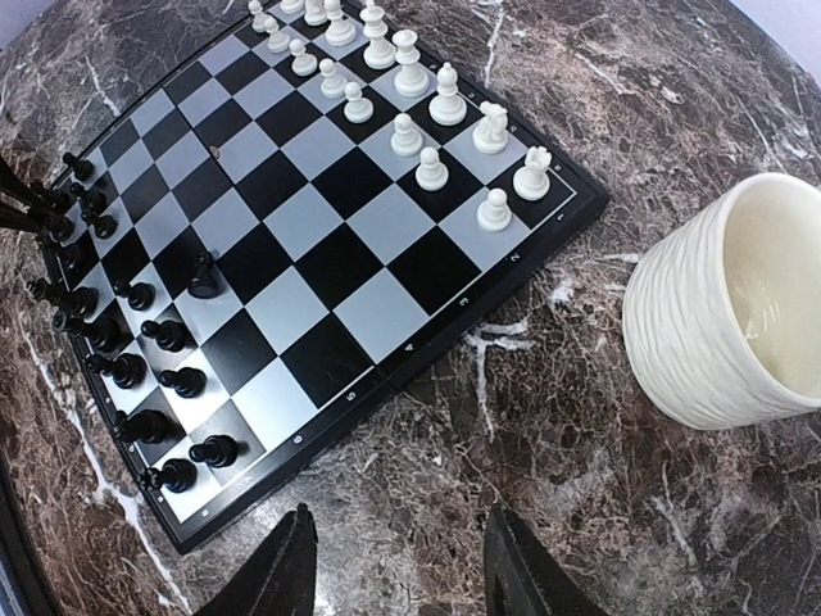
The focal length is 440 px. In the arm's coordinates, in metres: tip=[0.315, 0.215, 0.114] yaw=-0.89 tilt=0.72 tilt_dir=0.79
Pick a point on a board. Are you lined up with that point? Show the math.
Board: pixel (354, 272)
Going straight down, the gripper lands at: (423, 480)
Error right in the picture ≈ -0.029 m
Error up in the picture ≈ 0.096 m
Picture right, in the arm's axes = (cos(yaw), sin(yaw)) = (cos(-0.89), sin(-0.89)) = (0.629, -0.777)
Picture up, in the arm's axes = (-sin(yaw), cos(yaw)) = (0.777, 0.629)
Move = error right * picture right + error up * picture up = -0.029 * (0.629, -0.777) + 0.096 * (0.777, 0.629) = (0.056, 0.083) m
New position = tip + move = (0.315, 0.215) + (0.056, 0.083) = (0.371, 0.298) m
Length of the move = sqrt(0.056^2 + 0.083^2) = 0.100 m
Lined up (within 0.02 m)? 0.100 >= 0.02, so no
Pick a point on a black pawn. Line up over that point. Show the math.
Black pawn: pixel (186, 381)
Going straight down, the gripper lands at: (423, 480)
Error right in the picture ≈ -0.112 m
Error up in the picture ≈ 0.043 m
Picture right, in the arm's axes = (cos(yaw), sin(yaw)) = (cos(-0.89), sin(-0.89)) = (0.629, -0.777)
Picture up, in the arm's axes = (-sin(yaw), cos(yaw)) = (0.777, 0.629)
Move = error right * picture right + error up * picture up = -0.112 * (0.629, -0.777) + 0.043 * (0.777, 0.629) = (-0.037, 0.114) m
New position = tip + move = (0.315, 0.215) + (-0.037, 0.114) = (0.278, 0.329) m
Length of the move = sqrt((-0.037)^2 + 0.114^2) = 0.120 m
Lined up before moving (within 0.02 m)? 0.120 >= 0.02, so no
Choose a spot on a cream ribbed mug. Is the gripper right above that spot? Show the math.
Cream ribbed mug: pixel (722, 308)
Going straight down, the gripper lands at: (423, 480)
Error right in the picture ≈ 0.103 m
Error up in the picture ≈ 0.054 m
Picture right, in the arm's axes = (cos(yaw), sin(yaw)) = (cos(-0.89), sin(-0.89)) = (0.629, -0.777)
Picture up, in the arm's axes = (-sin(yaw), cos(yaw)) = (0.777, 0.629)
Move = error right * picture right + error up * picture up = 0.103 * (0.629, -0.777) + 0.054 * (0.777, 0.629) = (0.107, -0.046) m
New position = tip + move = (0.315, 0.215) + (0.107, -0.046) = (0.422, 0.169) m
Length of the move = sqrt(0.107^2 + (-0.046)^2) = 0.116 m
Lined up (within 0.02 m)? 0.116 >= 0.02, so no
